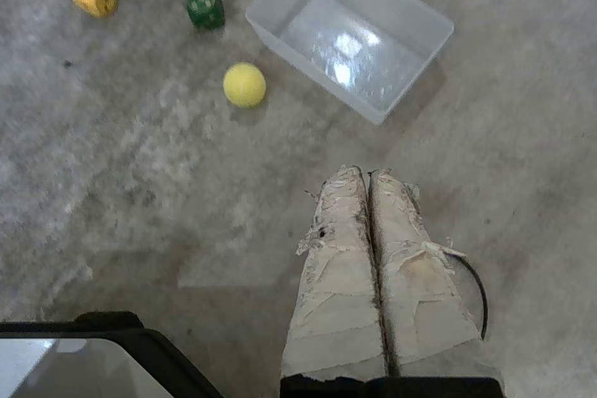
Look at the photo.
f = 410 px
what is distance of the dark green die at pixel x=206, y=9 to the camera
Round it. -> 65cm
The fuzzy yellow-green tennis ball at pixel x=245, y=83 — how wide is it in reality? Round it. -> 6cm
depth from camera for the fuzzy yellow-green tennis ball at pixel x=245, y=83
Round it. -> 61cm
